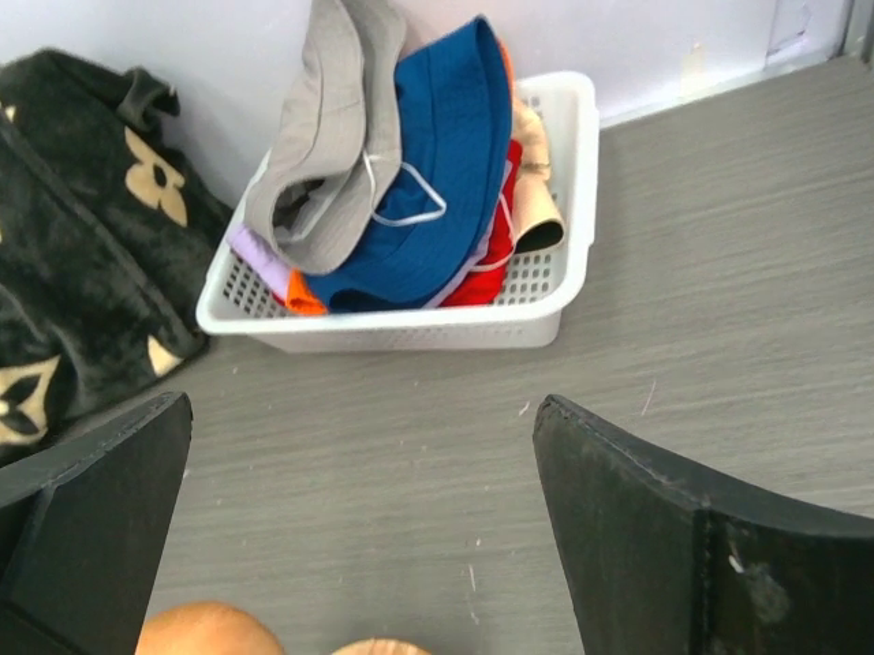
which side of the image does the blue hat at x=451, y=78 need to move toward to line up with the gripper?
Left.
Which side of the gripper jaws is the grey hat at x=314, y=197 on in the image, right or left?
Left.
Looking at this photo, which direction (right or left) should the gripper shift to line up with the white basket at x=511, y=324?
Right.
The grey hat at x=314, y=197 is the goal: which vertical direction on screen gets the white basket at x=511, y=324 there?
Up.
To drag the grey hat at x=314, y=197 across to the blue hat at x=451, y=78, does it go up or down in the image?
Up.
